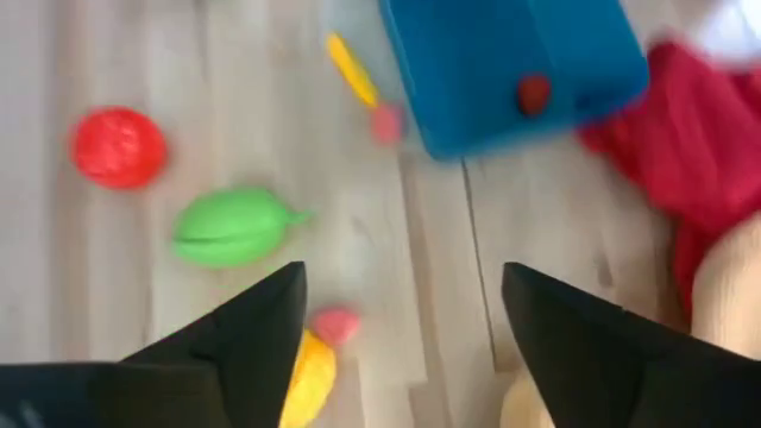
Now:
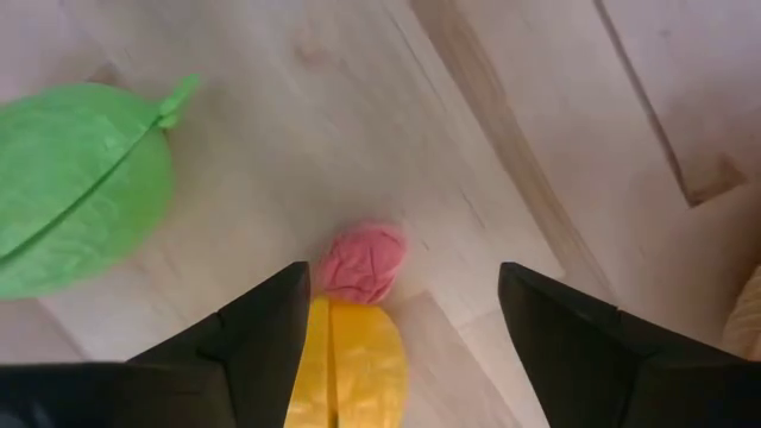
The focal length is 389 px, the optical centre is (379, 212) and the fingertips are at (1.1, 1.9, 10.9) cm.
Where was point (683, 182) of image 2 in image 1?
[494, 357]
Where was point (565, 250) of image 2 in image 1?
[431, 366]
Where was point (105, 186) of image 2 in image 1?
[259, 236]
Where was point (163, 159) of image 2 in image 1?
[280, 237]
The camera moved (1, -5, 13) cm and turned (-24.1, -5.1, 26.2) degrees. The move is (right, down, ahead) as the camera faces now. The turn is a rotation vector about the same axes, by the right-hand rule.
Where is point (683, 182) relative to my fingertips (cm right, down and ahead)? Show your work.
In image 1: (494, 357)
Lens distortion: small
Corrected for the turn = (494, 357) rotated by (24.1, 5.1, -26.2) degrees = (543, 122)
Shift in x = 543 - 683 = -140 px
Pixels from centre = 543 - 379 = 164 px
Depth = (focal length * move right - pixels from centre * move ahead) / shift = (389 * 1 - 164 * 13) / (-140) = (389 - 2132) / (-140) = -1743 / (-140) = 12.4 cm
Right of the camera = (x - centre x) * depth / focal length = (683 - 379) * 12.4 / 389 = 9.7 cm
Down from the camera = (y - centre y) * depth / focal length = (182 - 212) * 12.4 / 389 = -1.0 cm
From the fingertips = (right, down, depth) - fingertips = (9.7, -1.0, 12.4) - (1.1, 1.9, 10.9) = (8.6, -2.9, 1.5) cm
Is that point where the fingertips would close? no
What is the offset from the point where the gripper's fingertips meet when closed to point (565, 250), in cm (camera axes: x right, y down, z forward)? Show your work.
In image 1: (431, 366)
Lens distortion: small
Corrected for the turn = (431, 366) rotated by (24.1, 5.1, -26.2) degrees = (487, 157)
Shift in y = 157 - 250 = -93 px
Pixels from centre = 157 - 212 = -55 px
Depth = (focal length * move down - pixels from centre * move ahead) / shift = (389 * (-5) - (-55) * 13) / (-93) = (-1945 - (-715)) / (-93) = -1230 / (-93) = 13.2 cm
Right of the camera = (x - centre x) * depth / focal length = (565 - 379) * 13.2 / 389 = 6.3 cm
Down from the camera = (y - centre y) * depth / focal length = (250 - 212) * 13.2 / 389 = 1.3 cm
From the fingertips = (right, down, depth) - fingertips = (6.3, 1.3, 13.2) - (1.1, 1.9, 10.9) = (5.2, -0.6, 2.3) cm
Is that point where the fingertips would close? no
